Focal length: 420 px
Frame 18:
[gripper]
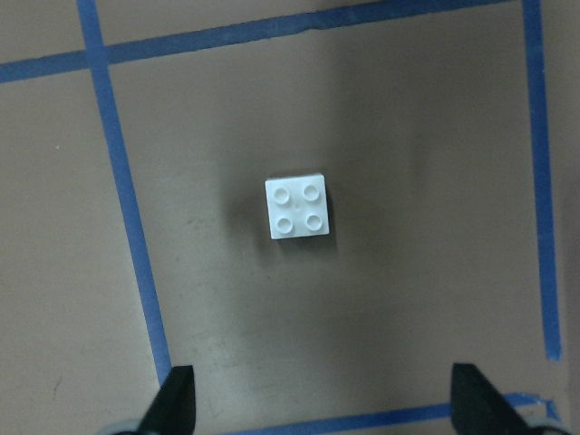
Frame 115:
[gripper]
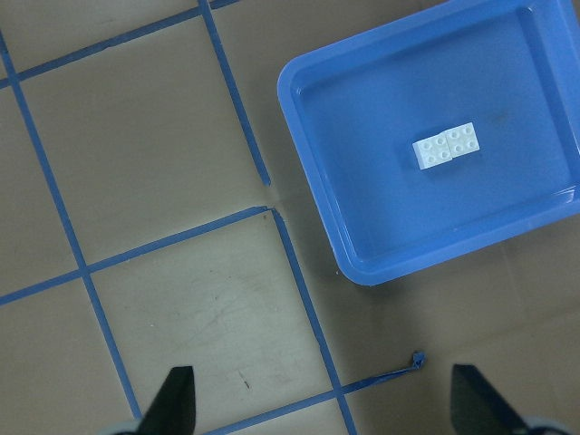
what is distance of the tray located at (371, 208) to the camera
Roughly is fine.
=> Around 50 cm.
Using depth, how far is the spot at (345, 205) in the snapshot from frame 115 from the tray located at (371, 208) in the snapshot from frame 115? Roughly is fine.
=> I get 3 cm.
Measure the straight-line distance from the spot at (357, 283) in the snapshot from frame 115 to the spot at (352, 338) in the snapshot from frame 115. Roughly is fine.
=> I'd say 8 cm.
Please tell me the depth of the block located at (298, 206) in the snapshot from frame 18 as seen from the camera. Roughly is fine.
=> Approximately 22 cm.
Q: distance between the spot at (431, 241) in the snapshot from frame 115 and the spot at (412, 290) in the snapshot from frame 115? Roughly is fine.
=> Around 6 cm.
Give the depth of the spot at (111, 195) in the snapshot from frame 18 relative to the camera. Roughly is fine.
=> That's 24 cm.
